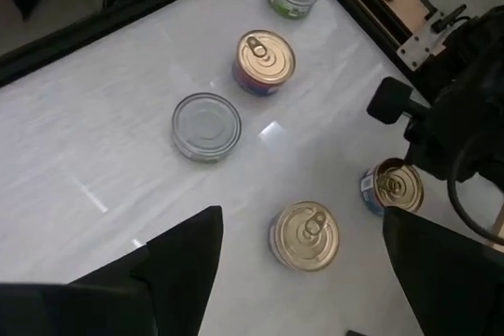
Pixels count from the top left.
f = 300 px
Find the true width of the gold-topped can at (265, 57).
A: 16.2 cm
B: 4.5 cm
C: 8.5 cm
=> C
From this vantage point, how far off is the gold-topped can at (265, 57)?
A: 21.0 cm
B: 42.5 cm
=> B
